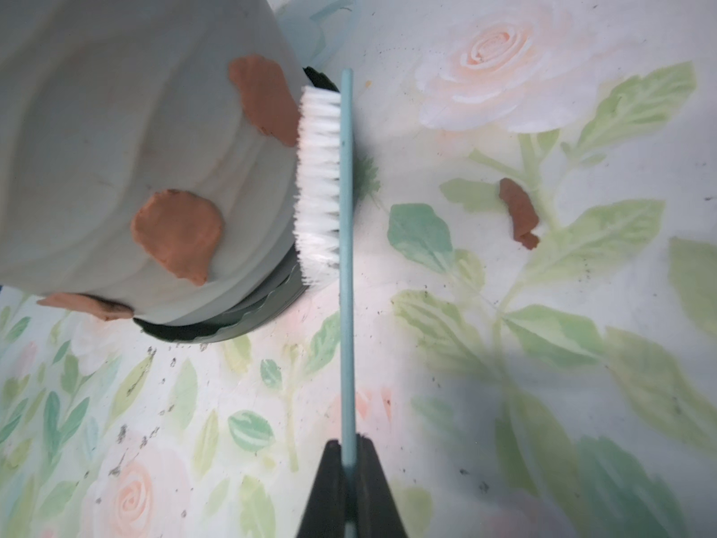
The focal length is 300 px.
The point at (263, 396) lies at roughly 0.18 meters from the camera.
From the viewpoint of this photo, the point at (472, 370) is 0.14 meters away.
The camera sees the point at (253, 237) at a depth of 0.15 meters.
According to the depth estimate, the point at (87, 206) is 0.10 meters from the camera.
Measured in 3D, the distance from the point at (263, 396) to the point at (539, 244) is 0.17 meters.
